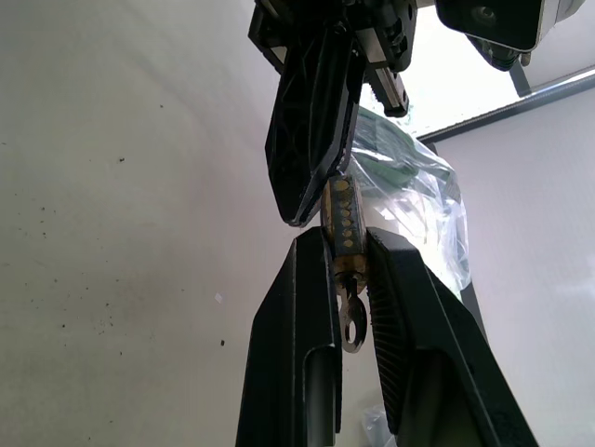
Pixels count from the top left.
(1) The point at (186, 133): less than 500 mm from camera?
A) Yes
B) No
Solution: A
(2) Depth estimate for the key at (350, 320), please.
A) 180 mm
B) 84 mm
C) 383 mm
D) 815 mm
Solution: B
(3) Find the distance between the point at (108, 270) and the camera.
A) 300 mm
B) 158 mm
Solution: B
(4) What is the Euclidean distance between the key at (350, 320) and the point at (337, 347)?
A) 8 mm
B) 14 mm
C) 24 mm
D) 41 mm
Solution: C
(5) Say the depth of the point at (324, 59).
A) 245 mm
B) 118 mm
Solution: B
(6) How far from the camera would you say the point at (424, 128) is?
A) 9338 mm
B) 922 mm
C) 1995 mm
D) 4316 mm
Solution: B
